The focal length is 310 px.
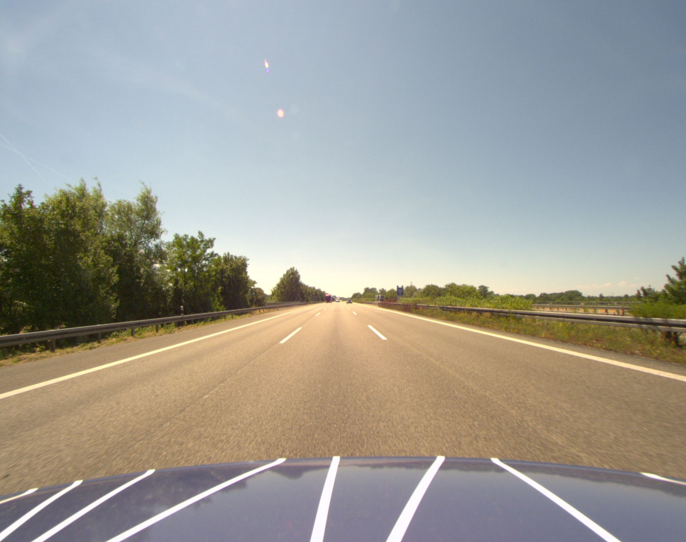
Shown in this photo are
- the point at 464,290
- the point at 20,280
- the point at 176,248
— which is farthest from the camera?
the point at 464,290

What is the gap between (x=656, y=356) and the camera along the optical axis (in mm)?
6900

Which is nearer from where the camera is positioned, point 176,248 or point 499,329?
point 499,329

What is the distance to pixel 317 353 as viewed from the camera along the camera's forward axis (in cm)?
912

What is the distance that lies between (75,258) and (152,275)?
8198mm

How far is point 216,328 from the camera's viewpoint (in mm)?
18727

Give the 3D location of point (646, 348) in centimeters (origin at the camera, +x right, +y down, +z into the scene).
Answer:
(775, 199, 787)

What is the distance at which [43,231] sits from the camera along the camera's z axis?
12.9m

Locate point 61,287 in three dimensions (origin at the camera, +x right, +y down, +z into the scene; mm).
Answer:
(-13218, 796, 14164)

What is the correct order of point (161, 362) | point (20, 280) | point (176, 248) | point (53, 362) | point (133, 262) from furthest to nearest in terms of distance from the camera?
1. point (176, 248)
2. point (133, 262)
3. point (20, 280)
4. point (53, 362)
5. point (161, 362)

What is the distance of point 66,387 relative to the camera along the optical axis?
6.06m

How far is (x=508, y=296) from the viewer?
629 inches

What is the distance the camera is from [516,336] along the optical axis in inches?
452

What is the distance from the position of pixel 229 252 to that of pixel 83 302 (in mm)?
25047

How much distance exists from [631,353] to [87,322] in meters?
20.3

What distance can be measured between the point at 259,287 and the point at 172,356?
42.2 metres

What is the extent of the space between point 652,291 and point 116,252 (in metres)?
48.5

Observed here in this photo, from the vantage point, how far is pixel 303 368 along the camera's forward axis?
23.7ft

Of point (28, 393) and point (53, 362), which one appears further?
point (53, 362)

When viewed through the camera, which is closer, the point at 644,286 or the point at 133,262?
the point at 133,262

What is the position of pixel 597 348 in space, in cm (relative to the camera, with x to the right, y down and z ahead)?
(708, 218, 856)

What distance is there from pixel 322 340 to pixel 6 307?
16318 millimetres

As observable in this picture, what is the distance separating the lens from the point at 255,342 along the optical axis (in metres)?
12.0
